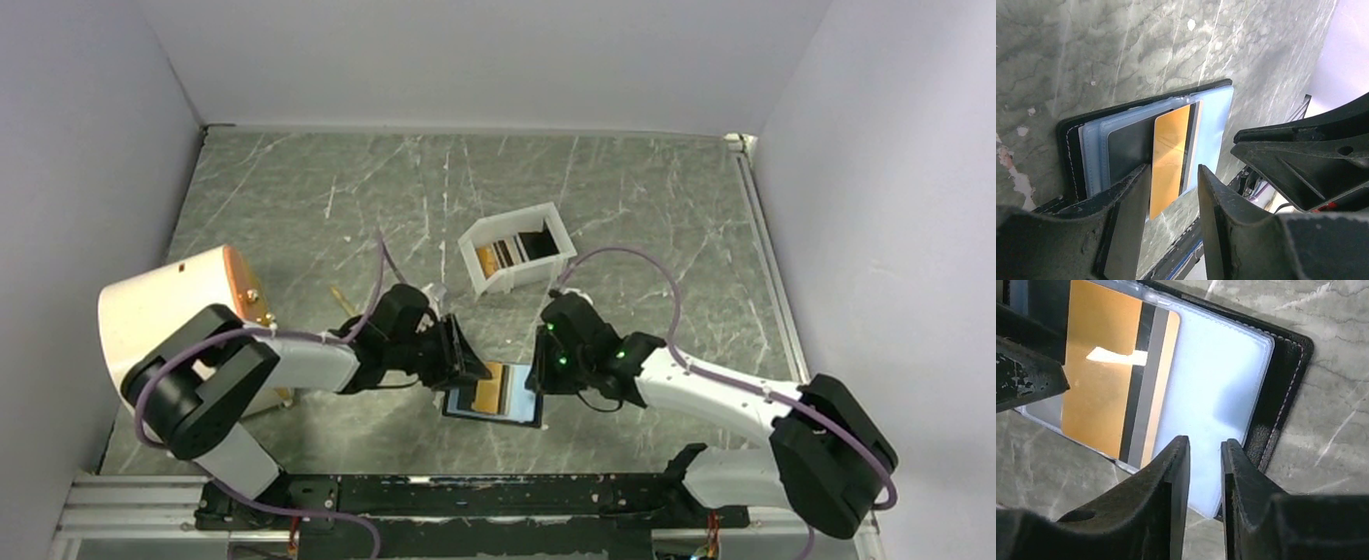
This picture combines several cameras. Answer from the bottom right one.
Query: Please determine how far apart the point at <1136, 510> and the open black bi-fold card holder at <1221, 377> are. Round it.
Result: As the crow flies, the point at <1136, 510> to the open black bi-fold card holder at <1221, 377> is 4 in.
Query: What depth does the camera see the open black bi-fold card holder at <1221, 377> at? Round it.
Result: The estimated depth of the open black bi-fold card holder at <1221, 377> from the camera is 6 in.
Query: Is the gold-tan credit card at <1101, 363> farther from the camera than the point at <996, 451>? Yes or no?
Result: No.
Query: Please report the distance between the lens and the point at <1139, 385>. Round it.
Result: In camera coordinates, the point at <1139, 385> has a depth of 7 in.
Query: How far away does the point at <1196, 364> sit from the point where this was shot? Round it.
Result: The camera is separated from the point at <1196, 364> by 6 in.
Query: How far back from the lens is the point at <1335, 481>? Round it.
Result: The z-distance from the camera to the point at <1335, 481> is 6 in.
